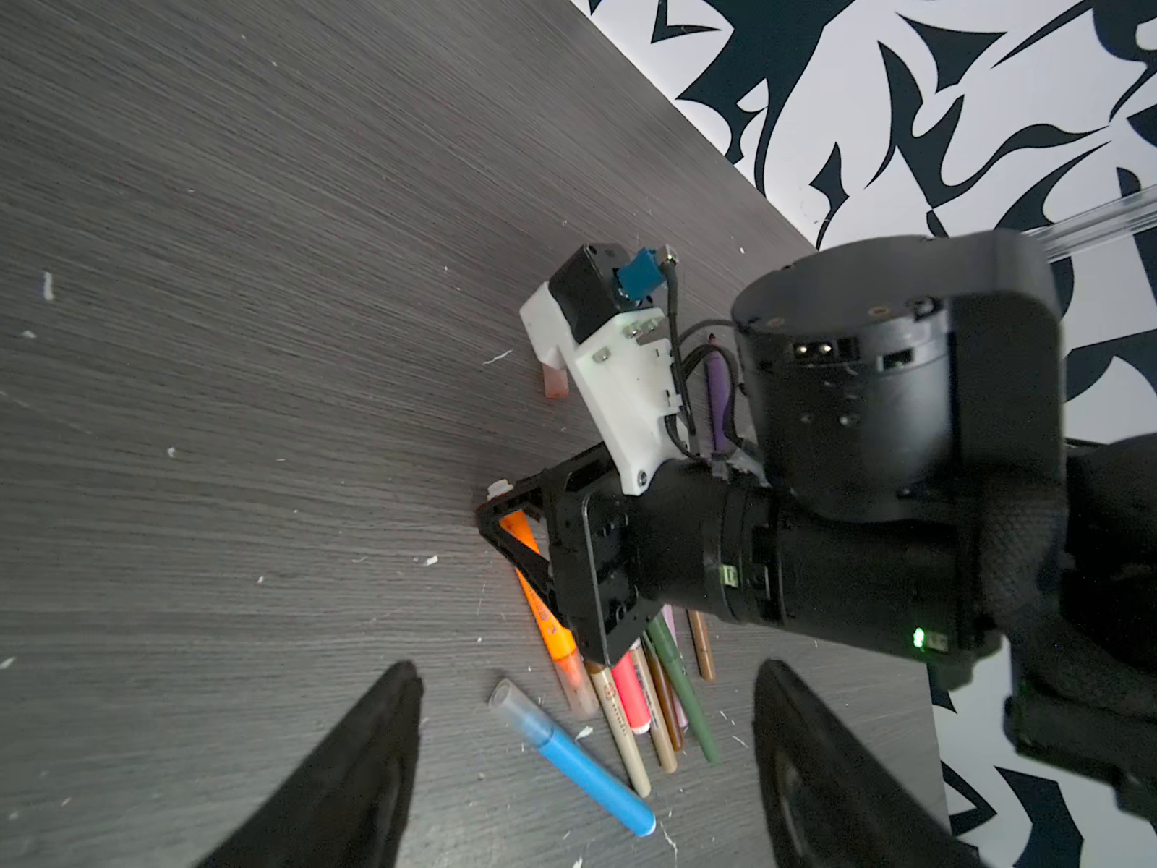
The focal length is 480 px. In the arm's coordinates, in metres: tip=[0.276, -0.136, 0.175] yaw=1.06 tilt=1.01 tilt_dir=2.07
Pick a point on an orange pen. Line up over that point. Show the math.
Orange pen: pixel (582, 700)
Where the gripper would land: (336, 640)
Offset right in the picture ≈ 0.141 m
Offset up in the picture ≈ -0.038 m
Picture right, in the arm's axes = (cos(yaw), sin(yaw)) = (cos(1.06), sin(1.06)) = (0.489, 0.872)
Picture up, in the arm's axes = (-sin(yaw), cos(yaw)) = (-0.872, 0.489)
Move = offset right × picture right + offset up × picture up = 0.141 × (0.489, 0.872) + (-0.038) × (-0.872, 0.489) = (0.102, 0.104) m
Goal = tip + move = (0.276, -0.136) + (0.102, 0.104) = (0.378, -0.032) m
Length of the move = √(0.102² + 0.104²) = 0.146 m
Lined up before moving (within 0.02 m)? 0.146 ≥ 0.02, so no
